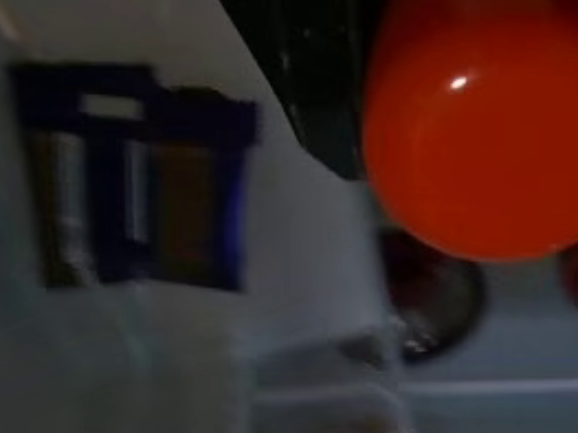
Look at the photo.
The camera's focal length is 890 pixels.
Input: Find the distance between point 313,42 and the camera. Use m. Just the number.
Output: 0.075
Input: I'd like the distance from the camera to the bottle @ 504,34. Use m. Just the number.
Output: 0.071
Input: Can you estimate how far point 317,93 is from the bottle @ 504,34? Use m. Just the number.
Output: 0.019
